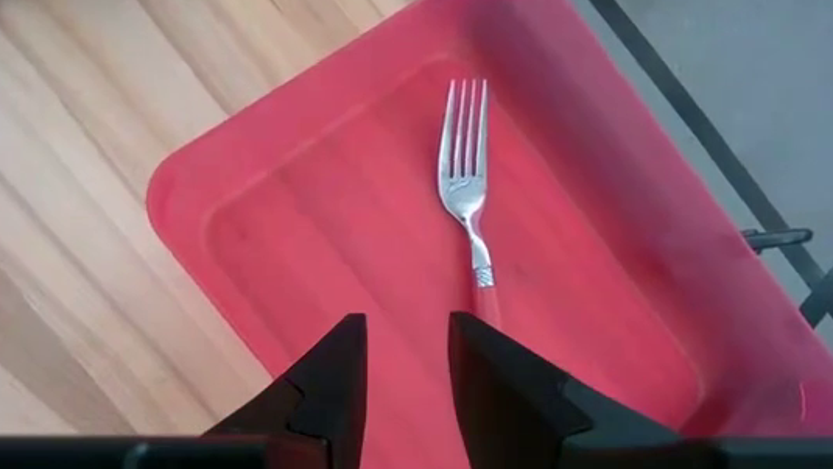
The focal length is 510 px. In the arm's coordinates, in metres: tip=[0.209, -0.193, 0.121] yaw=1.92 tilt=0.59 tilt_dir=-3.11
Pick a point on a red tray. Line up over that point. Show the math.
Red tray: at (337, 195)
Where the gripper would land: (330, 338)
Offset right in the picture ~ 0.001 m
Offset up in the picture ~ 0.068 m
Picture right, in the arm's axes = (cos(yaw), sin(yaw)) = (cos(1.92), sin(1.92)) = (-0.342, 0.940)
Picture up, in the arm's axes = (-sin(yaw), cos(yaw)) = (-0.940, -0.342)
Move = offset right * picture right + offset up * picture up = 0.001 * (-0.342, 0.940) + 0.068 * (-0.940, -0.342) = (-0.064, -0.022) m
New position = tip + move = (0.209, -0.193) + (-0.064, -0.022) = (0.145, -0.215) m
Distance to move = sqrt((-0.064)**2 + (-0.022)**2) = 0.068 m
Already lined up (within 0.02 m)? 0.068 >= 0.02, so no
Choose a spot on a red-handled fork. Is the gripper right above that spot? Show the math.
Red-handled fork: at (467, 195)
Where the gripper would land: (330, 338)
Offset right in the picture ~ 0.066 m
Offset up in the picture ~ 0.071 m
Picture right, in the arm's axes = (cos(yaw), sin(yaw)) = (cos(1.92), sin(1.92)) = (-0.342, 0.940)
Picture up, in the arm's axes = (-sin(yaw), cos(yaw)) = (-0.940, -0.342)
Move = offset right * picture right + offset up * picture up = 0.066 * (-0.342, 0.940) + 0.071 * (-0.940, -0.342) = (-0.089, 0.038) m
New position = tip + move = (0.209, -0.193) + (-0.089, 0.038) = (0.120, -0.155) m
Distance to move = sqrt((-0.089)**2 + 0.038**2) = 0.097 m
Lined up (within 0.02 m)? 0.097 >= 0.02, so no
